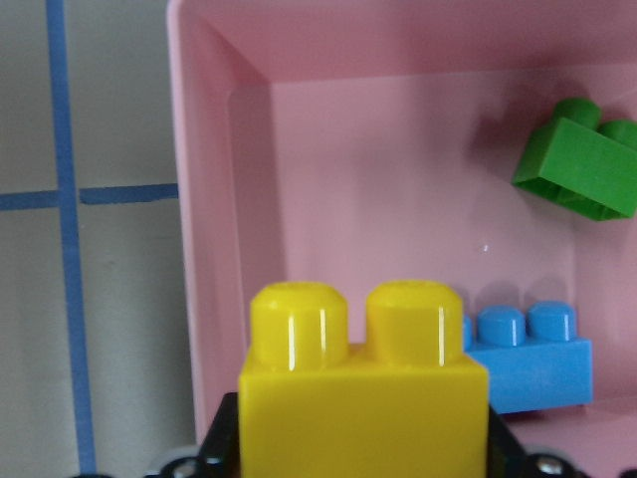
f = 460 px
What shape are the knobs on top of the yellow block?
They are rounded cylinders.

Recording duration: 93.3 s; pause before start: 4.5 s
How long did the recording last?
The recording lasted 93.3 s.

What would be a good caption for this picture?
A yellow toy brick is held up close above a pink container with green and blue bricks inside.

Fingertips: closer than 0.8 inches to the yellow block @ (363, 399)?
No.

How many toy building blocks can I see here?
There are three toy building blocks in view.

